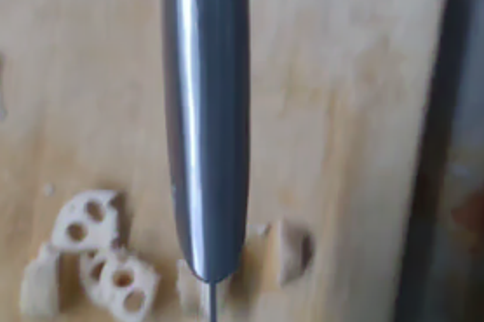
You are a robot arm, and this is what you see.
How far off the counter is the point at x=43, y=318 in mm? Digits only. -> 18
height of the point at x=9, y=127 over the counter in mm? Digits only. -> 18
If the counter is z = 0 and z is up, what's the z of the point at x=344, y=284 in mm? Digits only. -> 19
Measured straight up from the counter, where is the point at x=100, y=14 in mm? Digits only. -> 17
